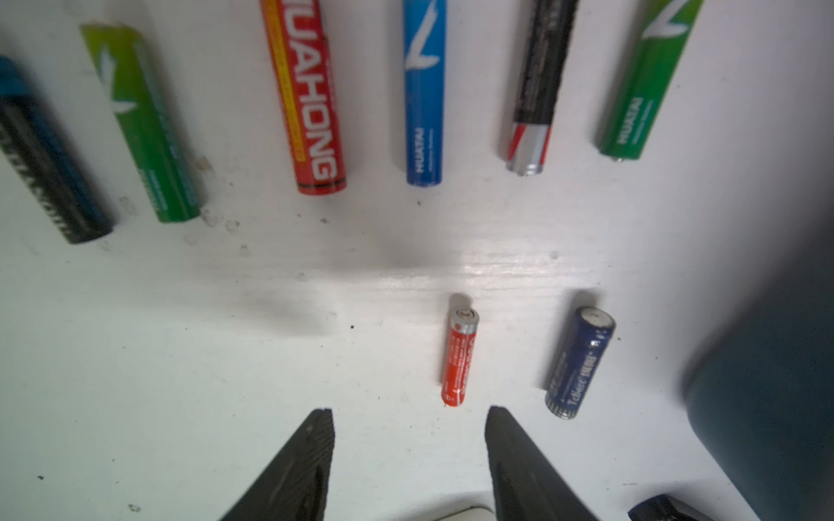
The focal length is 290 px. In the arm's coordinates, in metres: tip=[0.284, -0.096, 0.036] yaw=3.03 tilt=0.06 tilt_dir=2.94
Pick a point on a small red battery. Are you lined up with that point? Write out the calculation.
Small red battery: at (460, 356)
Spot straight below the gripper: (409, 353)
Error right in the picture ≈ 0.019 m
Error up in the picture ≈ 0.006 m
Picture right, in the arm's axes = (cos(yaw), sin(yaw)) = (cos(3.03), sin(3.03)) = (-0.994, 0.111)
Picture up, in the arm's axes = (-sin(yaw), cos(yaw)) = (-0.111, -0.994)
Move = error right × picture right + error up × picture up = 0.019 × (-0.994, 0.111) + 0.006 × (-0.111, -0.994) = (-0.020, -0.004) m
Goal = tip + move = (0.284, -0.096) + (-0.020, -0.004) = (0.264, -0.100) m
Length of the move = √((-0.020)² + (-0.004)²) = 0.02040 m
Lined up (within 0.02 m)? 0.02040 ≥ 0.02, so no
